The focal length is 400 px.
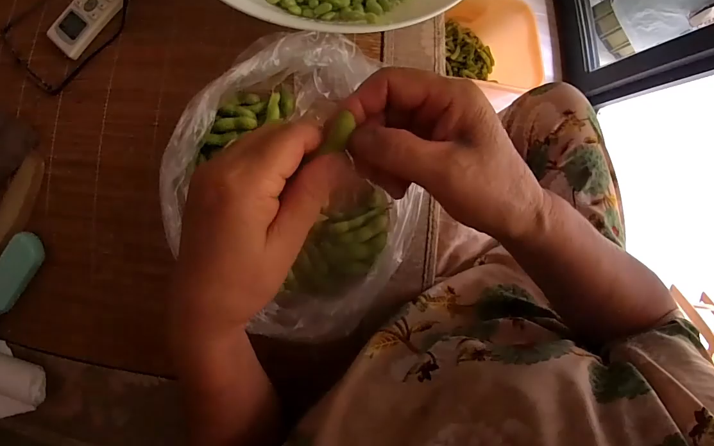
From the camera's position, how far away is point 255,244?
0.19m

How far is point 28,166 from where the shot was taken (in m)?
0.30

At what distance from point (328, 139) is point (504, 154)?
0.313 feet

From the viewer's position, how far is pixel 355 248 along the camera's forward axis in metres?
0.34

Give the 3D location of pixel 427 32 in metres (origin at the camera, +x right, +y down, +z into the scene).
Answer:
(0.075, -0.197, 0.370)

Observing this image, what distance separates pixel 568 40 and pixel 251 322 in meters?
1.10

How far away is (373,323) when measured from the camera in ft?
1.25

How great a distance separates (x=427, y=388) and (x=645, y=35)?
4.093 feet

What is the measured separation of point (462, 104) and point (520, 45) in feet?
2.41

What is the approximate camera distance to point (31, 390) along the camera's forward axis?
0.889ft

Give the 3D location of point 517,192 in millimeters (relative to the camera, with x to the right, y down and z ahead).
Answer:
(88, -16, 203)

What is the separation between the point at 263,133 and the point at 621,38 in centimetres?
137.3

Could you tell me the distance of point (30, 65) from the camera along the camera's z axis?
29.9 cm

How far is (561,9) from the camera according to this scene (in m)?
0.91

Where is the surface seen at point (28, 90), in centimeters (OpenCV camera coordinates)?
(-35.7, -14.2, 29.9)

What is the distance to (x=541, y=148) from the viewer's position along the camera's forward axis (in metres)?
0.47

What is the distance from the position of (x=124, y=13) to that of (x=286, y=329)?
1.143 feet

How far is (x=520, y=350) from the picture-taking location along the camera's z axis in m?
0.25
